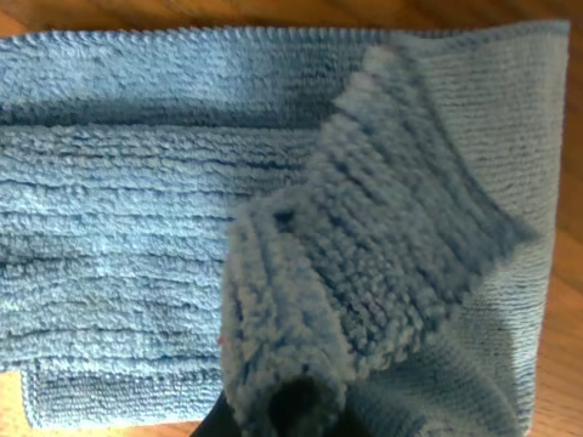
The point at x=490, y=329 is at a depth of 5.5 inches.
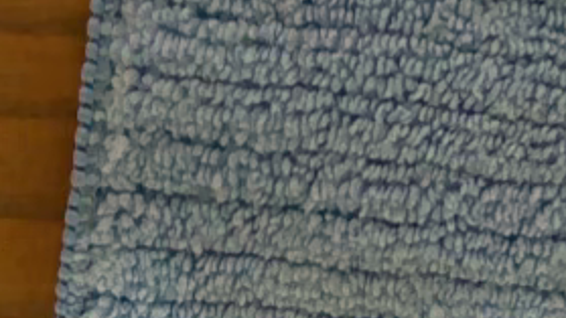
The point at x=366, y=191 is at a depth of 3.5 inches.
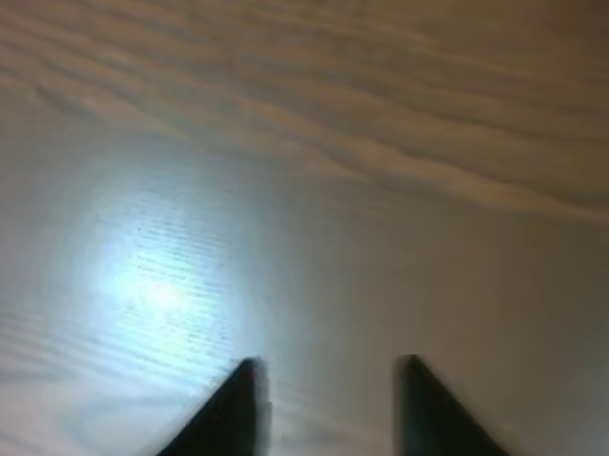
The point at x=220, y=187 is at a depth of 11.8 inches.
